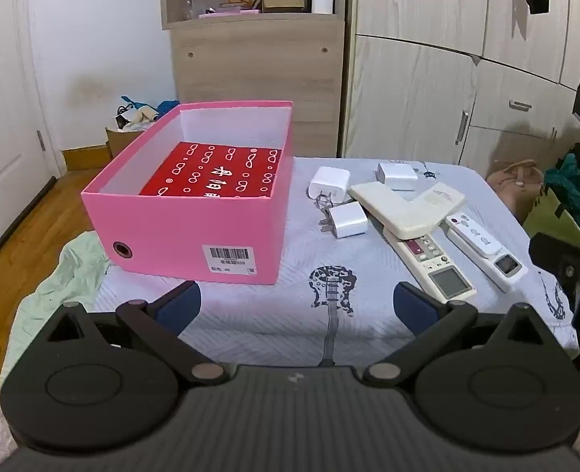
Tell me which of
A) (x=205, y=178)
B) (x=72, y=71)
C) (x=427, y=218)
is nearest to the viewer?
(x=427, y=218)

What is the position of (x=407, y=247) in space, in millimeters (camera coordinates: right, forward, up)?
(138, 337, -15)

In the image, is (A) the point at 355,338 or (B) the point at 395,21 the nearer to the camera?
(A) the point at 355,338

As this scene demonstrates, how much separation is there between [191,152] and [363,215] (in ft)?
0.981

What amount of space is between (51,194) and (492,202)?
1.633 meters

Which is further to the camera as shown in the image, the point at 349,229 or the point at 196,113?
the point at 196,113

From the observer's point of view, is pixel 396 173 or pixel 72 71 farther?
pixel 72 71

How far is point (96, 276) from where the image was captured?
72.1cm

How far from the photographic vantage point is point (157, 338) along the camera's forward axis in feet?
0.243

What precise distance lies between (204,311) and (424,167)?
45.7 cm

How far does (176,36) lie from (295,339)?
782 mm

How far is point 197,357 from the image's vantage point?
0.067 metres

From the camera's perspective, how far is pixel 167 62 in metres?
1.000

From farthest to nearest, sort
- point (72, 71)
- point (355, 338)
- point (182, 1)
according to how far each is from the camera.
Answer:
point (72, 71)
point (182, 1)
point (355, 338)

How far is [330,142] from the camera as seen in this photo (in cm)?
84.0

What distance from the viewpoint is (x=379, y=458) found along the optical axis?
0.038m

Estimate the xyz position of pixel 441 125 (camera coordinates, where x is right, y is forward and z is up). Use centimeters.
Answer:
(44.7, 76.5, 31.8)

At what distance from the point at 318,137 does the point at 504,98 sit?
619 millimetres

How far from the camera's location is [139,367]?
0.058 meters

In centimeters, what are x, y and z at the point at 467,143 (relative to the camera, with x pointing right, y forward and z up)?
(55.8, 80.0, 27.9)

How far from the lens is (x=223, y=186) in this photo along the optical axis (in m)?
0.415

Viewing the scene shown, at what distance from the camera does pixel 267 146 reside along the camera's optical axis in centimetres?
50.1

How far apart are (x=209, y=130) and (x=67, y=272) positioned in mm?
599
